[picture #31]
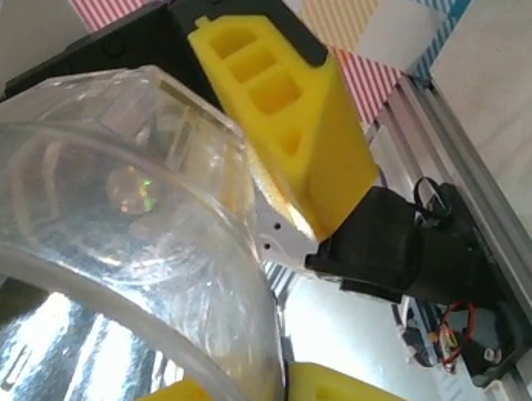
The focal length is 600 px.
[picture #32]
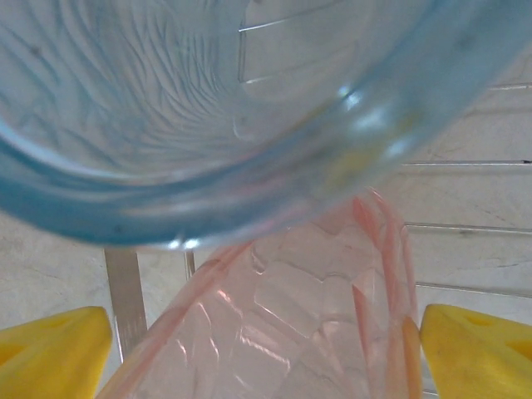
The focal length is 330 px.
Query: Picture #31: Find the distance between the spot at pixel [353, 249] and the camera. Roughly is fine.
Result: Roughly 48 cm.
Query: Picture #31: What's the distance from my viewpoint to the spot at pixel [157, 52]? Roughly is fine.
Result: Roughly 17 cm.
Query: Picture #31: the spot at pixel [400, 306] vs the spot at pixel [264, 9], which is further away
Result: The spot at pixel [400, 306].
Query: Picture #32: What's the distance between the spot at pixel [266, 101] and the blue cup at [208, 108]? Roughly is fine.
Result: Roughly 3 cm.
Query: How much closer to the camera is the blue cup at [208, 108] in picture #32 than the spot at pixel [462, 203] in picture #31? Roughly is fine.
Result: 40 cm.
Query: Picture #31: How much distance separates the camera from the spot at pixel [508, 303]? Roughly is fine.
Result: Roughly 49 cm.
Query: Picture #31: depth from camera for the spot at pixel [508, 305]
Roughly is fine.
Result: Roughly 48 cm.
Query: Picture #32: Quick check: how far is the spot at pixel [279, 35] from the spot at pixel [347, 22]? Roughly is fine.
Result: Roughly 3 cm.
